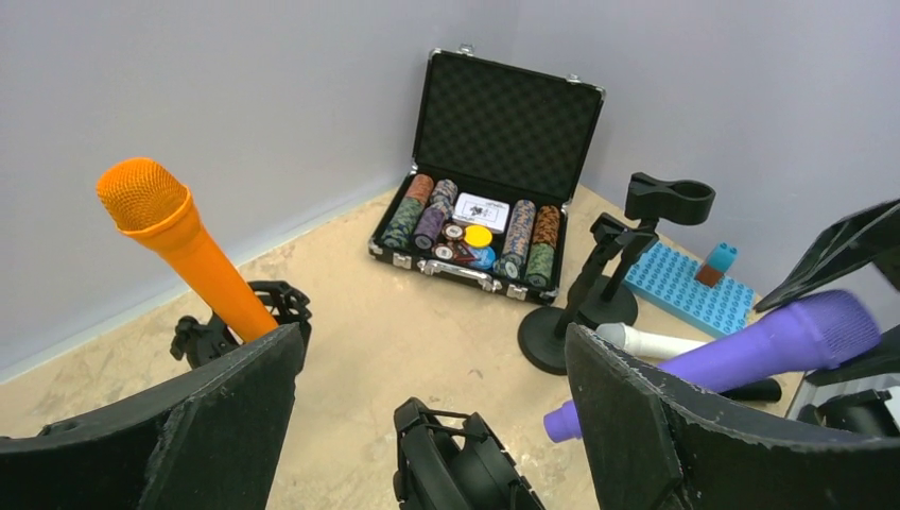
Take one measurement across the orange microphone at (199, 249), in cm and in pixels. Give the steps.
Actual size ≈ 16.5 cm
Edges: (109, 169), (269, 312)
Size in pixels = √((269 - 109)² + (312 - 169)²) = 215 px
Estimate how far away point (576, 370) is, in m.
0.133
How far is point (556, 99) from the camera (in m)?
0.753
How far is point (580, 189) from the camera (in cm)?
92.8
